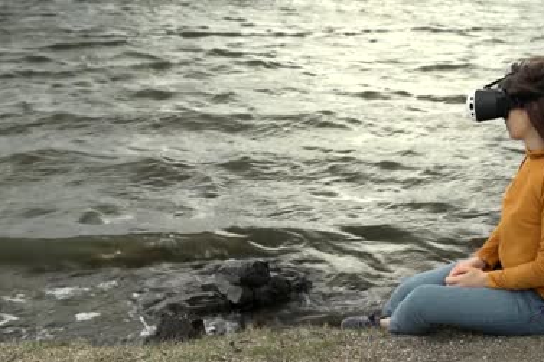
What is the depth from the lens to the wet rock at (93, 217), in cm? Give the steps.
Edges: (78, 220), (105, 220)
Actual span across the view ~ 29.1 cm
Span in the image = 105 - 78 = 27 px
Focal length ~ 860 px
Depth = focal length * actual span / span in the image = 860 * 29.1 / 27 = 926.9 cm
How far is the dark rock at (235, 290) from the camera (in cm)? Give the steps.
Edges: (215, 280), (251, 297)
Actual span across the view ~ 32.3 cm
Span in the image = sqrt((251 - 215)**2 + (297 - 280)**2) = 40 px
Depth = focal length * actual span / span in the image = 860 * 32.3 / 40 = 694.4 cm
